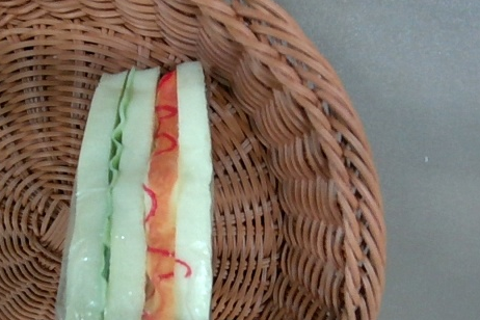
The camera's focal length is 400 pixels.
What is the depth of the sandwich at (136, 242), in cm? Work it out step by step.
Real span ≈ 5.0 cm
Edges: (68, 242), (211, 242)
Span in pixels = 211 - 68 = 143 px
Depth = focal length · real span / span in pixels = 400 · 5.0 / 143 = 14.0 cm
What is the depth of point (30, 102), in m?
0.21
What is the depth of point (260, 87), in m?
0.16
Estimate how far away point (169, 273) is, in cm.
13.2
